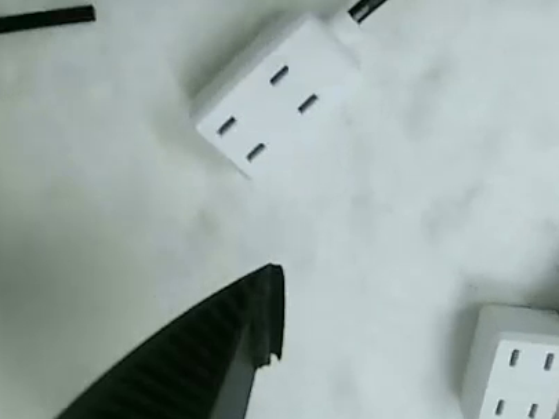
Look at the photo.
The camera sees the surface at (479,265) at a depth of 22 cm.
As the crow flies, the surface at (187,263) to the surface at (508,109) is 12 cm.
Weighing the surface at (187,263) against the surface at (316,69) for camera distance, the nearer is the surface at (316,69).
The distance between the camera and the surface at (498,346) comes out to 21 cm.
Measured in 3D, the distance from the surface at (316,69) to the surface at (498,346) is 11 cm.
The image puts the surface at (347,263) at a depth of 22 cm.
